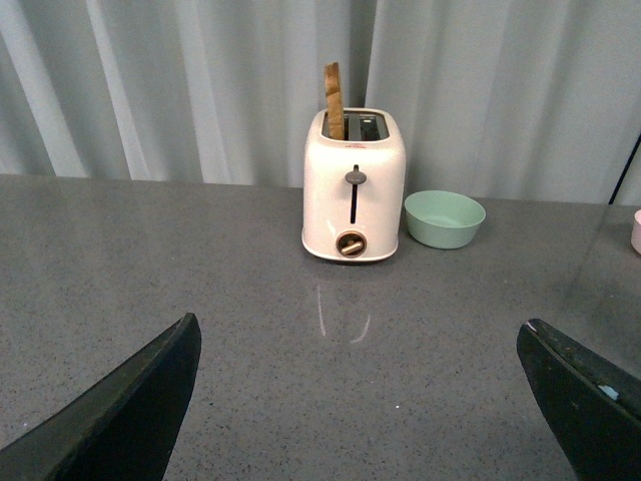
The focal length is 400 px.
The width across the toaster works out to 12 centimetres.
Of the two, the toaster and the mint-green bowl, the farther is the mint-green bowl.
